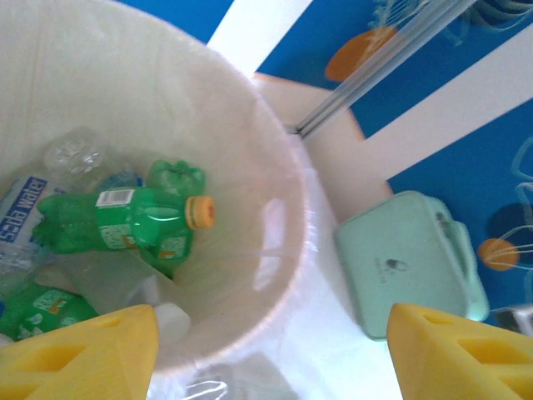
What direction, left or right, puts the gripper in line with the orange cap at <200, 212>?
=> left
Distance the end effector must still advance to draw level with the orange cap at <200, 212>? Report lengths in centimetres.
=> 19
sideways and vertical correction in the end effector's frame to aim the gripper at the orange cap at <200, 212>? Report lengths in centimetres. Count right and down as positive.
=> -6, 7
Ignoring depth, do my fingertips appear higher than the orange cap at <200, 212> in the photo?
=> no
